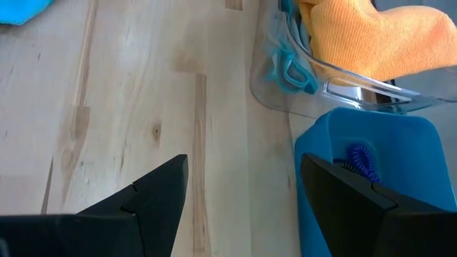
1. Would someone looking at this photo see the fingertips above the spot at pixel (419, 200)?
yep
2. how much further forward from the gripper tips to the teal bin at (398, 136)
13.0 cm
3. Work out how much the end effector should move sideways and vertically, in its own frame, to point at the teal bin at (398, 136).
17.1 cm to the right, 4.0 cm down
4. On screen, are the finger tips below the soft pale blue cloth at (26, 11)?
yep
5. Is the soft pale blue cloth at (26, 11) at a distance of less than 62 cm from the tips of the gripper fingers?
yep
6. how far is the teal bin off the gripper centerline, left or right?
17.1 cm to the right
